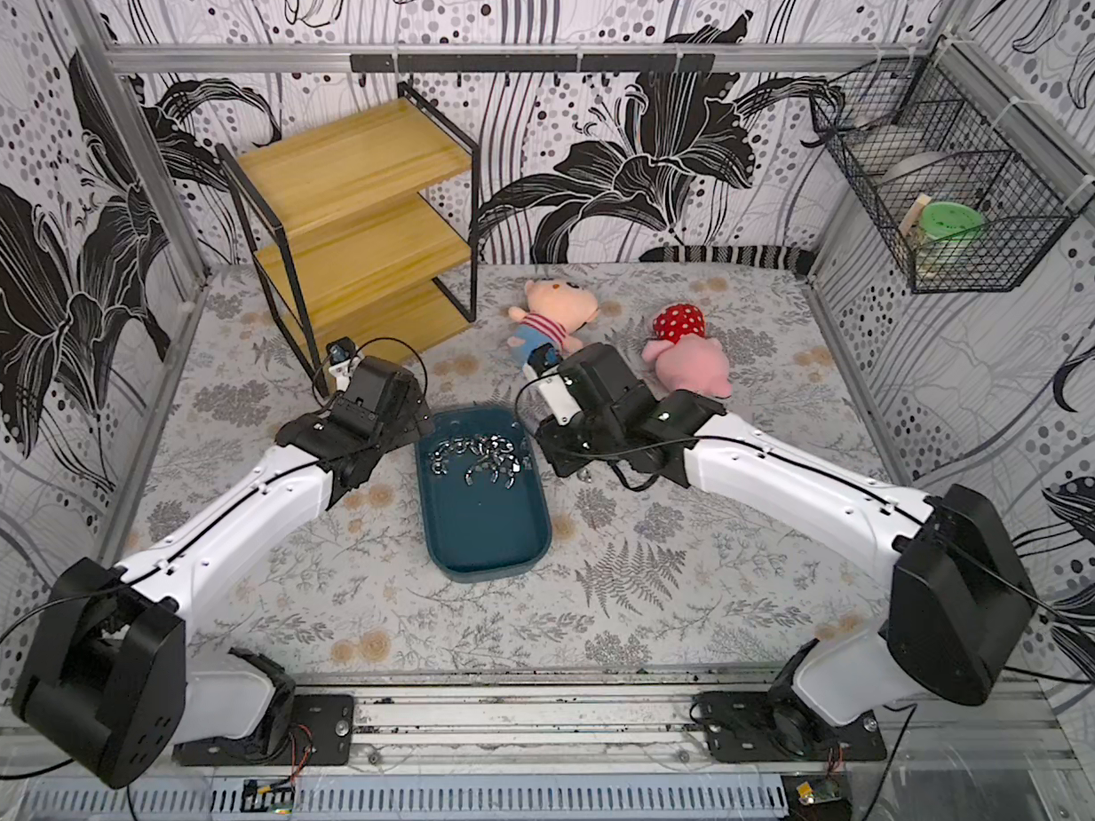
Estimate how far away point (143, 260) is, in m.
1.087
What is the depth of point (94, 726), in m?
0.417
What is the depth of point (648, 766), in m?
0.735
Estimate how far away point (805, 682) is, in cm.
63.6
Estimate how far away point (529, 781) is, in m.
0.724
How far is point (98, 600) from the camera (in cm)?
45.9
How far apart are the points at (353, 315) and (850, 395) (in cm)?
80.5
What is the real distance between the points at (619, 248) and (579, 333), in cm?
23.7
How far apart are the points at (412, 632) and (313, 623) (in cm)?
13.0
